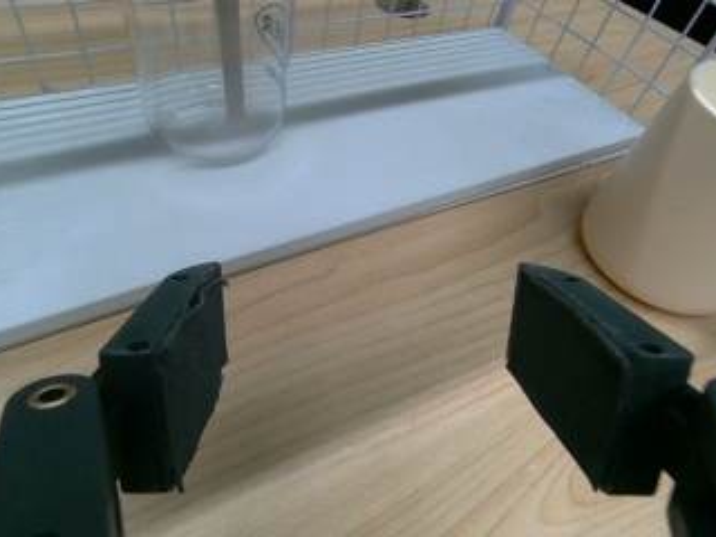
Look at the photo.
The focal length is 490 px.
the mug at (708, 189) camera distance	20.5 cm
point-to-point distance the mug at (708, 189)–the surface at (464, 68)	19.2 cm
farther from camera (the surface at (356, 372) vs the surface at (502, 90))	The surface at (502, 90)
the surface at (388, 473) camera depth	17.6 cm
the surface at (399, 473) range from camera	17.7 cm
the surface at (399, 473) / the surface at (388, 473) distance	0.4 cm
the surface at (464, 68) depth	34.8 cm
